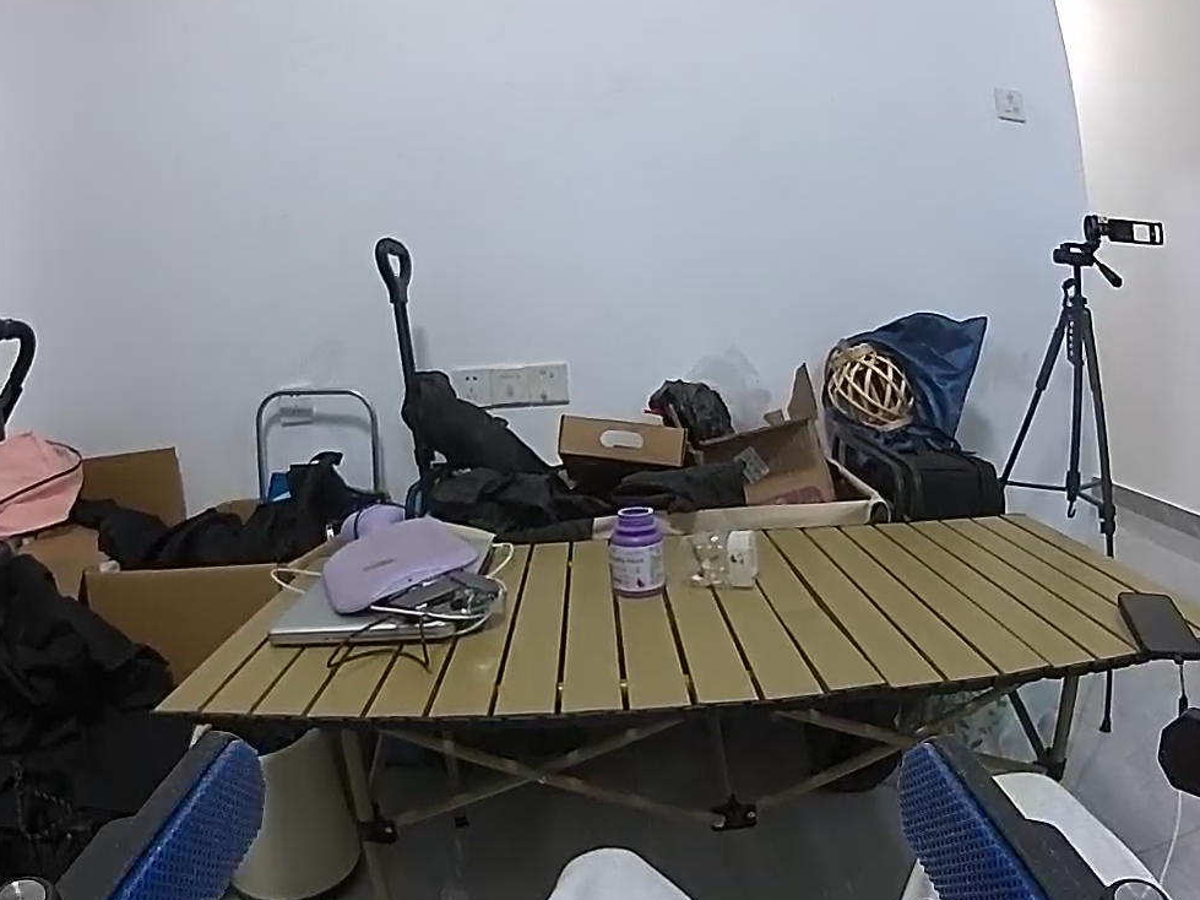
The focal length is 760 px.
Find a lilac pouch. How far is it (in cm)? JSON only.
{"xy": [389, 560], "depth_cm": 88.6}
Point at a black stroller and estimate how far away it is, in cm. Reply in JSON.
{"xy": [1, 776], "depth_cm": 79.1}
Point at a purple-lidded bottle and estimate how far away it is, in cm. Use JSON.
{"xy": [641, 538], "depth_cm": 88.4}
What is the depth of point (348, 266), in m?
1.51
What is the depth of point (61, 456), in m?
1.48
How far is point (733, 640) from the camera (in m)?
0.75
